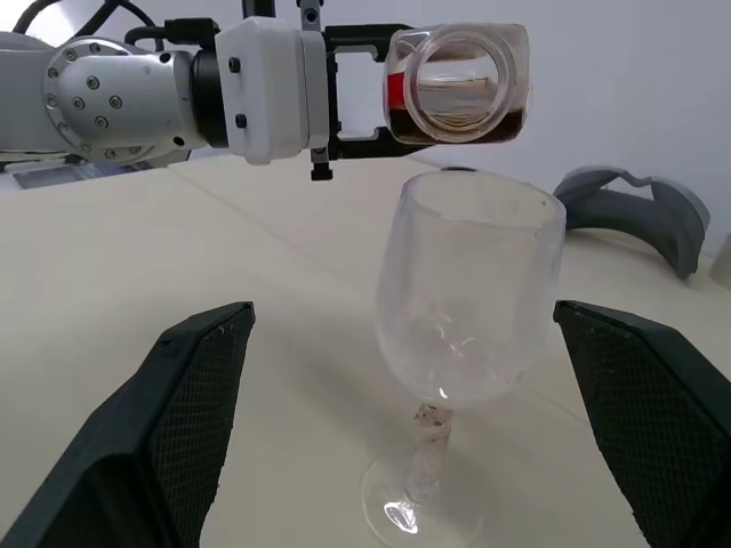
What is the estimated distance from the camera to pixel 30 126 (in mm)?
208

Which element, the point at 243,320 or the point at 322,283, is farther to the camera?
the point at 322,283

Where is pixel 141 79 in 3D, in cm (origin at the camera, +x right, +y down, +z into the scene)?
(-9.8, -8.8, 20.0)

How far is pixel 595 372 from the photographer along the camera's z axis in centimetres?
8.7

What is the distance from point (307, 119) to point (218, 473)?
0.15 m

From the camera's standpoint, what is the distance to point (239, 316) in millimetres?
94

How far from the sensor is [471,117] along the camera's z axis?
6.52 inches

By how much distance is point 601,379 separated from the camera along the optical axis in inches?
3.33

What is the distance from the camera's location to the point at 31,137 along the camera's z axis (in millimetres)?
210

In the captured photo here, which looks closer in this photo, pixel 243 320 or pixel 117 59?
pixel 243 320

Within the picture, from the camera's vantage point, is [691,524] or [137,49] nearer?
[691,524]

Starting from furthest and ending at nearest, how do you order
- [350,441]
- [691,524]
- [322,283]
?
[322,283]
[350,441]
[691,524]

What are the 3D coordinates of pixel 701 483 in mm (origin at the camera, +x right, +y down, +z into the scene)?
(47, 28, 61)

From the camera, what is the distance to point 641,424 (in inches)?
2.86

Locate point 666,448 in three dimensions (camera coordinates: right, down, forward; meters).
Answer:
(0.046, 0.026, 0.067)

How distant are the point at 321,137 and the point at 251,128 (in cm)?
3.0

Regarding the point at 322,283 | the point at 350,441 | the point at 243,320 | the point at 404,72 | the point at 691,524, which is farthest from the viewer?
the point at 322,283

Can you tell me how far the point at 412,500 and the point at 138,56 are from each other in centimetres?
25.6

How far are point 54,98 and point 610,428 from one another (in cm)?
24.8

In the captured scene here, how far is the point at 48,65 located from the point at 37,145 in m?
0.04

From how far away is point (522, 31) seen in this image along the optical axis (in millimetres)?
159

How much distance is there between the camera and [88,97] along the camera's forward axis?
0.20 meters
